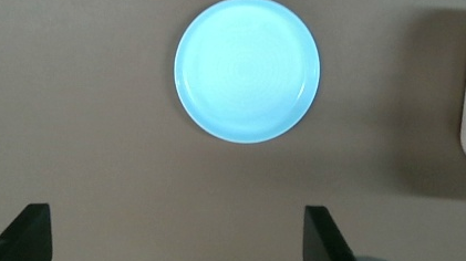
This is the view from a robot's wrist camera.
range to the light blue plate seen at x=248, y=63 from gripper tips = 40.8 centimeters.
